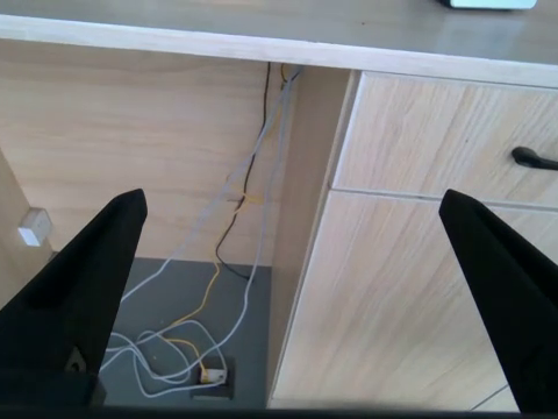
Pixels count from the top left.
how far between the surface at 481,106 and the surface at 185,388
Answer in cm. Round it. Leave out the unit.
103
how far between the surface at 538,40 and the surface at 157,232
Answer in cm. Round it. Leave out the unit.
110
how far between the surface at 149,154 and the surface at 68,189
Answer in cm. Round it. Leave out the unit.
30
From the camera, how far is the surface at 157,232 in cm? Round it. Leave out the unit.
123
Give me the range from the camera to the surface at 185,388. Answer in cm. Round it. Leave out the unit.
106
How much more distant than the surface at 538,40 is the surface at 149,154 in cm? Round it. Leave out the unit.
69
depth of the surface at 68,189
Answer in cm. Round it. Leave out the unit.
111
